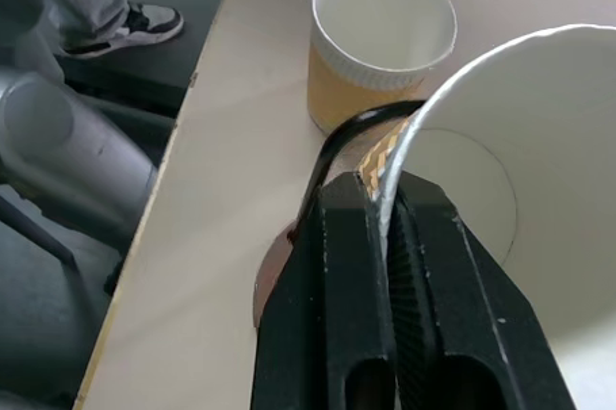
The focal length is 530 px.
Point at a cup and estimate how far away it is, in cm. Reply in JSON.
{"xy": [385, 20], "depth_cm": 29.3}
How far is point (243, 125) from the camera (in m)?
0.310
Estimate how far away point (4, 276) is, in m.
0.982
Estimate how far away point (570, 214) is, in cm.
13.4
